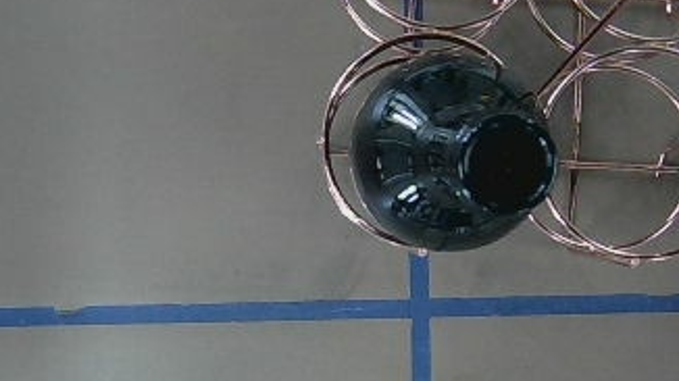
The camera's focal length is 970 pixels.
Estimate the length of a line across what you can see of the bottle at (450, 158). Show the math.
Real size ~ 7.0 cm
Opposite edges: (400, 65), (494, 240)
Size in the image = sqrt((494 - 400)**2 + (240 - 65)**2) = 199 px
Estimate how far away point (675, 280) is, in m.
0.498
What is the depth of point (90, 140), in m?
0.498
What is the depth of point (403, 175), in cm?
32.2
